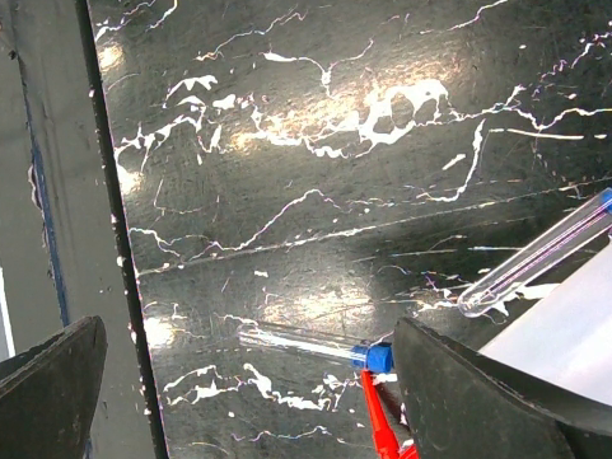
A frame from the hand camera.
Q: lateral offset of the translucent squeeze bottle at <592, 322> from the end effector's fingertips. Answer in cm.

11.8cm right, more or less.

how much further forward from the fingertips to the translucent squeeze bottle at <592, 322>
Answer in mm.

Estimated 12mm.

